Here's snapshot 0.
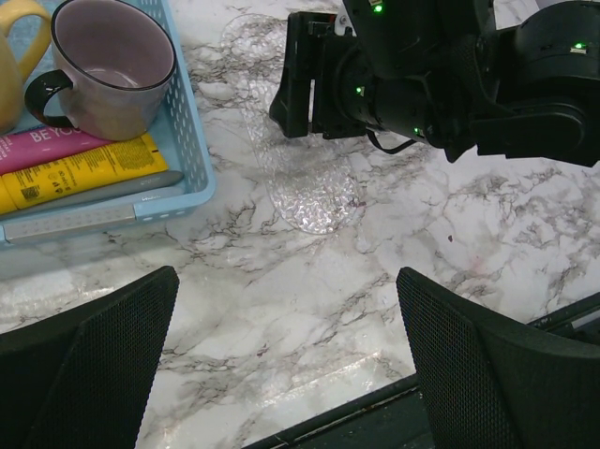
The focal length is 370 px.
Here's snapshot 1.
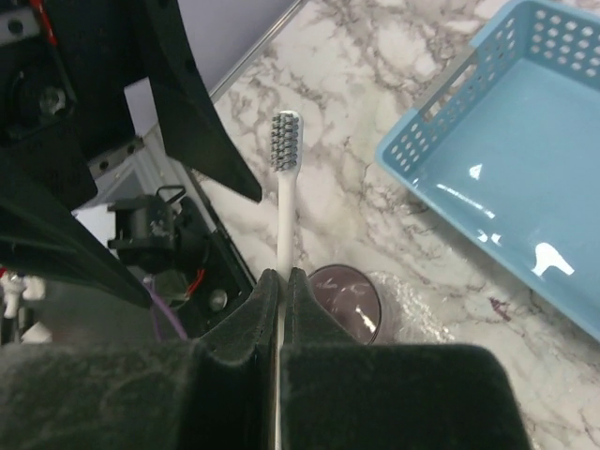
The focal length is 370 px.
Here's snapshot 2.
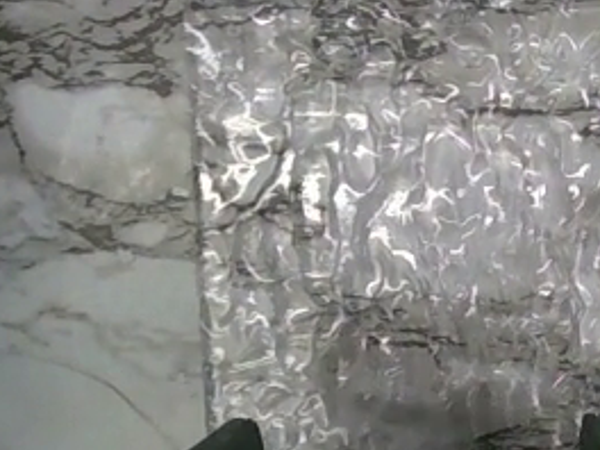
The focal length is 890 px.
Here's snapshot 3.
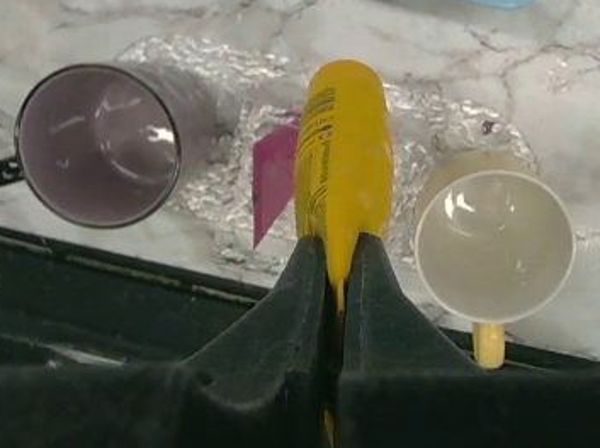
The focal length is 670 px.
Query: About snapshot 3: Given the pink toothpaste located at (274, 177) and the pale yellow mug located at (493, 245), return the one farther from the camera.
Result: The pale yellow mug lies farther out.
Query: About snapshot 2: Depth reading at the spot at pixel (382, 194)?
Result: Its depth is about 18.0 cm.
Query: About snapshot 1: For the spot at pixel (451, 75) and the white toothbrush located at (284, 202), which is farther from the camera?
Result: It's the spot at pixel (451, 75).
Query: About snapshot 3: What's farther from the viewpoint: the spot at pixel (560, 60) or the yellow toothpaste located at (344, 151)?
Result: The spot at pixel (560, 60) is the more distant one.
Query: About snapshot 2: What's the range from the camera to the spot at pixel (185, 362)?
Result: Maybe 19.0 cm.
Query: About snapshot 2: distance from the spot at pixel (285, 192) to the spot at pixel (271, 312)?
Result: About 2.5 cm apart.
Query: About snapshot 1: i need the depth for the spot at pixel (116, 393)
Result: 3.1 cm or so.
